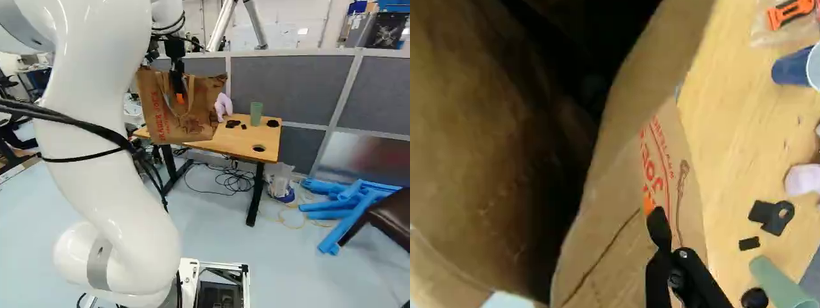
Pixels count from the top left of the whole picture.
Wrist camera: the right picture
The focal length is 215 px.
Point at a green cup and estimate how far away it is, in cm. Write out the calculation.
Location: (783, 293)
Edges: (771, 301), (792, 280)
Span in the image = sqrt((792 - 771)**2 + (301 - 280)**2) = 30 px
Physical span ~ 7.7 cm
Depth = focal length * physical span / span in the image = 215 * 7.7 / 30 = 55.2 cm
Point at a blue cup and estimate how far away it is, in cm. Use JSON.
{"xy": [805, 64], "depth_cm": 39.2}
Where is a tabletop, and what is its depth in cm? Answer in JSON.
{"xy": [733, 114], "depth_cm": 51.0}
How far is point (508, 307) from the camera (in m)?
1.482
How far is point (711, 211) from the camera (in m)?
0.581
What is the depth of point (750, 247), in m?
0.628
